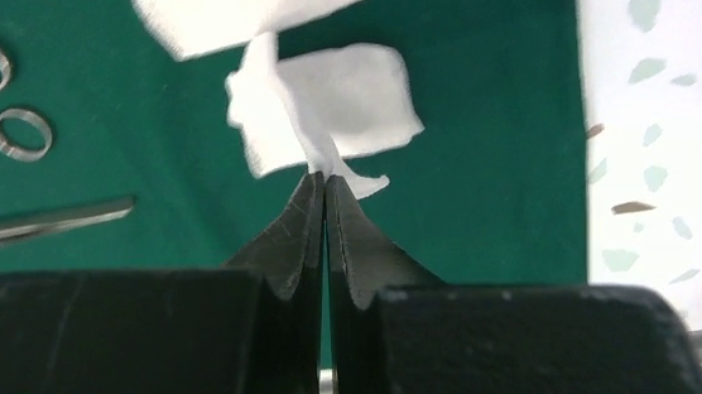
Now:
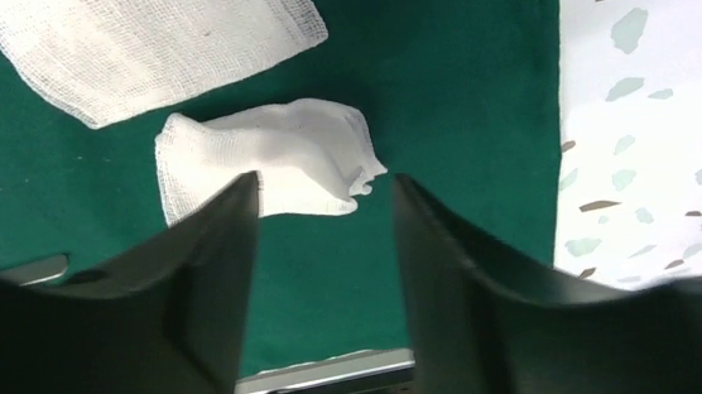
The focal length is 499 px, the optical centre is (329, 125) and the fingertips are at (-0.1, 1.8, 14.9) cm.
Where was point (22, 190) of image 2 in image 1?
[112, 117]
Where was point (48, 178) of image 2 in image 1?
[135, 106]
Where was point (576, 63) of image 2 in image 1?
[597, 39]
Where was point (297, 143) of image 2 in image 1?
[348, 90]
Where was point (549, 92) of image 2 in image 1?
[571, 63]
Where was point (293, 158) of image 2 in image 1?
[343, 106]
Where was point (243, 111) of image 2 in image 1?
[303, 55]
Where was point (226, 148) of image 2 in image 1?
[288, 92]
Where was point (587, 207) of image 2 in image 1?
[620, 209]
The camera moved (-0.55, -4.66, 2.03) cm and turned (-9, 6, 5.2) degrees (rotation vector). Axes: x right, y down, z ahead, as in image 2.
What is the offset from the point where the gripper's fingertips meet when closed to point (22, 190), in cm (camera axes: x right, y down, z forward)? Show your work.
Match in image 1: (112, 117)
Lens distortion: small
With the camera's turn undone = (112, 117) rotated by (9, -6, -5.2) degrees = (40, 59)
Shift in y = 59 − 190 = -131 px
Pixels from centre = 59 − 125 = -66 px
Depth = (focal length × move down − pixels from centre × move ahead) ÷ shift = (499 × (-4.66) − (-66) × 2.03) ÷ (-131) = (-2325.34 − (-133.98)) ÷ (-131) = -2191.36 ÷ (-131) = 16.7 cm
Right of the camera ≈ -10.4 cm
Down from the camera ≈ 2.2 cm
From the fingertips = (right, down, depth) − fingertips = (-10.4, 2.2, 16.7) − (-0.1, 1.8, 14.9) = (-10.3, 0.4, 1.8) cm
Between the fingers? no
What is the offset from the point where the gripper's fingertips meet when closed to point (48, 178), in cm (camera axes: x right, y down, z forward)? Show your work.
Match in image 1: (135, 106)
Lens distortion: small
With the camera's turn undone = (135, 106) rotated by (9, -6, -5.2) degrees = (64, 45)
Shift in y = 45 − 178 = -133 px
Pixels from centre = 45 − 125 = -80 px
Depth = (focal length × move down − pixels from centre × move ahead) ÷ shift = (499 × (-4.66) − (-80) × 2.03) ÷ (-133) = (-2325.34 − (-162.4)) ÷ (-133) = -2162.94 ÷ (-133) = 16.3 cm
Right of the camera = (x − centre x) × depth ÷ focal length = (48 − 329) × 16.3 ÷ 499 = -9.2 cm
Down from the camera = (y − centre y) × depth ÷ focal length = (178 − 125) × 16.3 ÷ 499 = 1.7 cm
From the fingertips = (right, down, depth) − fingertips = (-9.2, 1.7, 16.3) − (-0.1, 1.8, 14.9) = (-9.1, -0.1, 1.4) cm
Between the fingers? no
